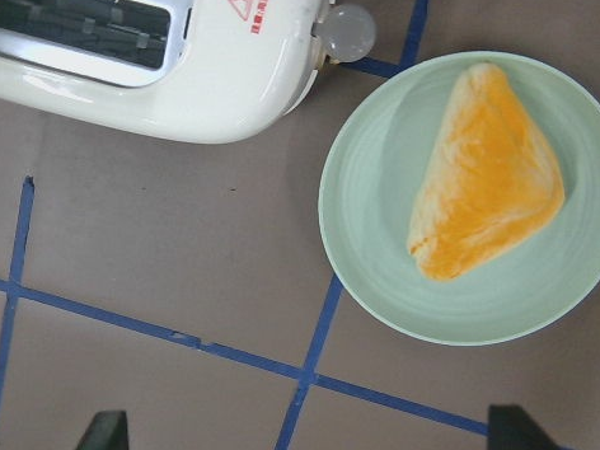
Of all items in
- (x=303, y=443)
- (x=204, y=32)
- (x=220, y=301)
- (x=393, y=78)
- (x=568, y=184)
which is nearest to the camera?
(x=204, y=32)

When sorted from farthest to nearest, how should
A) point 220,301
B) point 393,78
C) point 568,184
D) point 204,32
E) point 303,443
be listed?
point 303,443, point 220,301, point 568,184, point 393,78, point 204,32

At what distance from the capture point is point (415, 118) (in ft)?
1.31

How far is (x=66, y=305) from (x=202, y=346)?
11.3 cm

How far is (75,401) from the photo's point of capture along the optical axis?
0.48 meters

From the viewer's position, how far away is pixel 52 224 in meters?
0.44

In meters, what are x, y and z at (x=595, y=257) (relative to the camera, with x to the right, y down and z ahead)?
(0.198, 0.021, 0.407)

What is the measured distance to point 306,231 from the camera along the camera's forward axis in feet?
1.41

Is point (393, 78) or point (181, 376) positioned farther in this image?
point (181, 376)

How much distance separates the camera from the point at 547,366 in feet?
1.47

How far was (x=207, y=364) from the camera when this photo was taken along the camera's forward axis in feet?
1.53

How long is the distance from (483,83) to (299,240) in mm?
165

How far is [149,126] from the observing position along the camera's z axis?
0.859 ft

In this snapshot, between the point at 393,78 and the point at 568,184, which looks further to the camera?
the point at 568,184

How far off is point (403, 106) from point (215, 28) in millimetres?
183

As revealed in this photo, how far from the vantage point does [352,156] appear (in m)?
0.40

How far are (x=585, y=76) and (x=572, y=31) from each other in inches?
1.21

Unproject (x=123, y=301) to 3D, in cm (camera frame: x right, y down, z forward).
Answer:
(-13.8, 6.0, 45.6)

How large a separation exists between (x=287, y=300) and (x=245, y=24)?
24.8 cm

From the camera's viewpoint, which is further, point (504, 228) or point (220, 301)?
point (220, 301)

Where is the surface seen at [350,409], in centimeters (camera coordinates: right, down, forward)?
(3.9, 14.5, 46.8)

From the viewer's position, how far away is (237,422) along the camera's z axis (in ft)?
1.57

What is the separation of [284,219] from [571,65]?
0.22 meters
